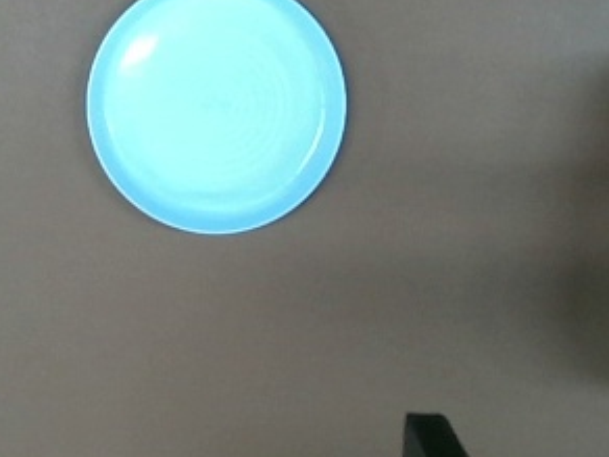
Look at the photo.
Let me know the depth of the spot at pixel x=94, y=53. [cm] 57.2 centimetres
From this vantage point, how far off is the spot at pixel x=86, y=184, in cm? 58.8 centimetres
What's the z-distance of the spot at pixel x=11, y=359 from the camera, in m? 0.605 metres
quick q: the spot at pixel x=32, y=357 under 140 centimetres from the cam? yes
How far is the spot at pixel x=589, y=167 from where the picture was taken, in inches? 24.7 inches
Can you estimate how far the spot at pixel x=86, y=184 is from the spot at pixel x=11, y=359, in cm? 14.7 centimetres
